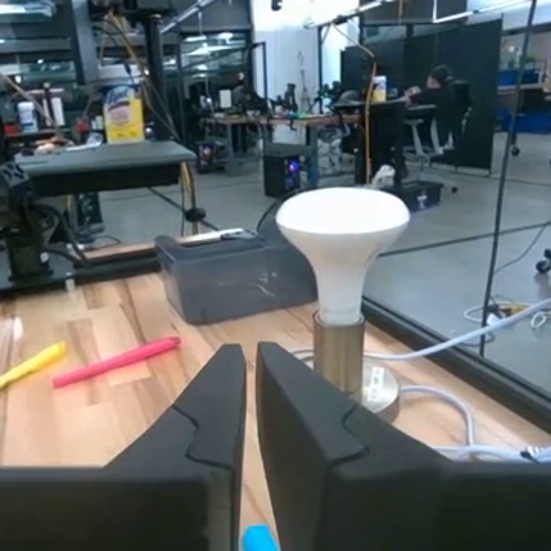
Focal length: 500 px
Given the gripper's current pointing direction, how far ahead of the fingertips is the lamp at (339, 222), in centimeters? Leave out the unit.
23.2
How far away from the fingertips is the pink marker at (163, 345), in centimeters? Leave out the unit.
42.3
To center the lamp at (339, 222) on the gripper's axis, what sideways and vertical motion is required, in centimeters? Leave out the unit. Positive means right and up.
(+8.1, -2.7)
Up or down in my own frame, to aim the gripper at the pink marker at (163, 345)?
down
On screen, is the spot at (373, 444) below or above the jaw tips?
below
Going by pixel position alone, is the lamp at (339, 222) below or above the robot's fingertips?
above
